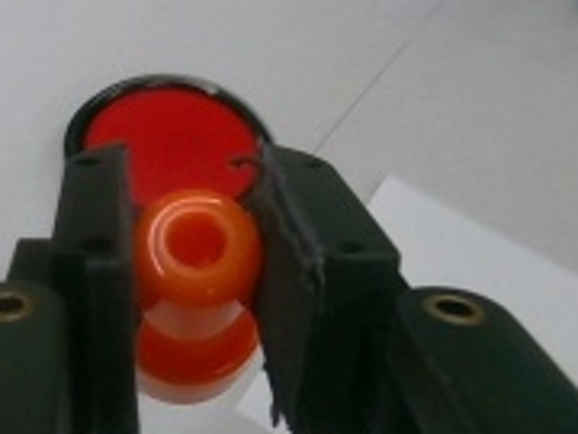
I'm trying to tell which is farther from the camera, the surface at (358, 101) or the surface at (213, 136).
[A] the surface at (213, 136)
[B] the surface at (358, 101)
B
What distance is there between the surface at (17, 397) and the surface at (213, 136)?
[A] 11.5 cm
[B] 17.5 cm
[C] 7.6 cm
B
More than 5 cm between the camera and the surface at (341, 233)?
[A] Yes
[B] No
A
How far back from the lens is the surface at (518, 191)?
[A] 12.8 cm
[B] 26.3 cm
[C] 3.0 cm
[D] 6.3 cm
B
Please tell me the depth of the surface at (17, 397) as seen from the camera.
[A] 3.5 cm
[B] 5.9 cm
B
